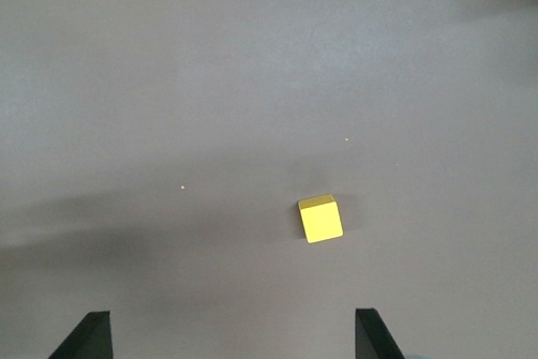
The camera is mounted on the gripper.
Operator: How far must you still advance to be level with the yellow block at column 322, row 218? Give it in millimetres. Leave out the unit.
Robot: 389
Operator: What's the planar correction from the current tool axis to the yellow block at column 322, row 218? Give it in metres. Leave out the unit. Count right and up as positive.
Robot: +0.096, -0.055
